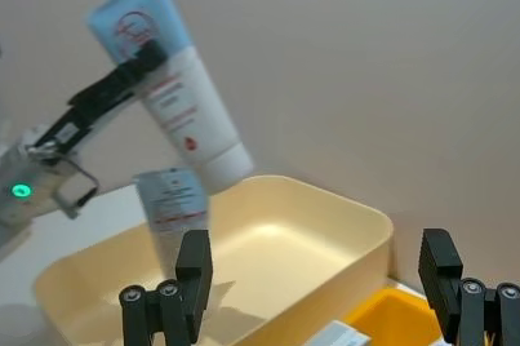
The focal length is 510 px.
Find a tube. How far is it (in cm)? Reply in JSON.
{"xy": [182, 100], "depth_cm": 39.2}
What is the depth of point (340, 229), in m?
0.650
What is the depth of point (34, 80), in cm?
77.3
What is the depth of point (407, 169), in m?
0.547
